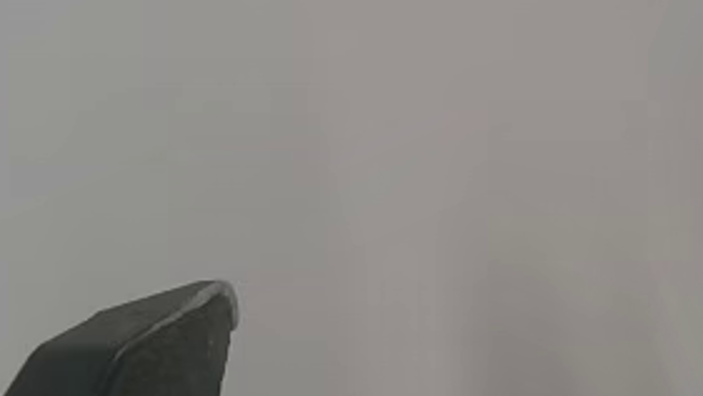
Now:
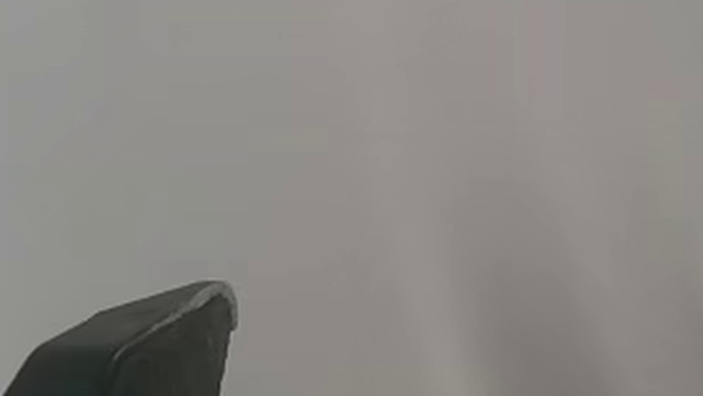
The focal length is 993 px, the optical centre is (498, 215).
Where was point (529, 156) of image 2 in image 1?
out of view
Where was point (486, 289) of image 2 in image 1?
out of view
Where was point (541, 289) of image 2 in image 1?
out of view
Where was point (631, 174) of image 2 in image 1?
out of view
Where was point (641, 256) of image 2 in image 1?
out of view
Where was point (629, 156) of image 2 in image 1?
out of view
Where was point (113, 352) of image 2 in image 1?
on the gripper
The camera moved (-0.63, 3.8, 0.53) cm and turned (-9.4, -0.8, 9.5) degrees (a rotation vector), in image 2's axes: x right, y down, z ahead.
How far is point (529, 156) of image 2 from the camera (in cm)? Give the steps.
In image 1: out of view, so can't triangulate
Depth by eye ≈ 17.2 cm
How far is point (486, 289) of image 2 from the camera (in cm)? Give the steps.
In image 1: out of view, so can't triangulate
Depth by eye ≈ 16.9 cm
